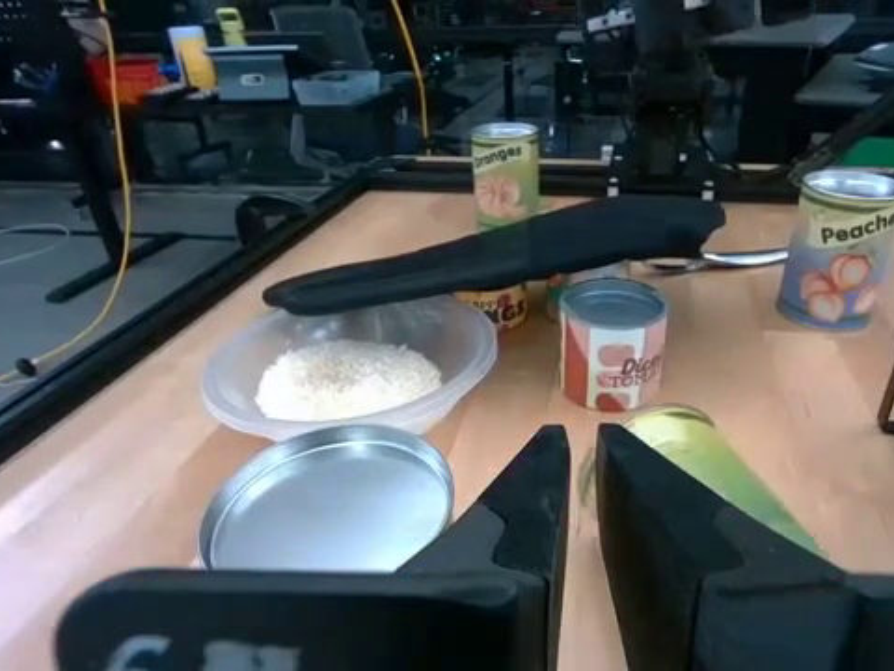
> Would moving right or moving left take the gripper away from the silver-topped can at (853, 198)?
Left.
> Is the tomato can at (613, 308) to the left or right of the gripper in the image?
Right.
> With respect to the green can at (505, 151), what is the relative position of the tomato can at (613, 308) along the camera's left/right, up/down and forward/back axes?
Right by 6.5 cm; down by 13.6 cm; back by 14.9 cm.
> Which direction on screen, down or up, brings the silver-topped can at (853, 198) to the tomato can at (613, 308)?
Down.
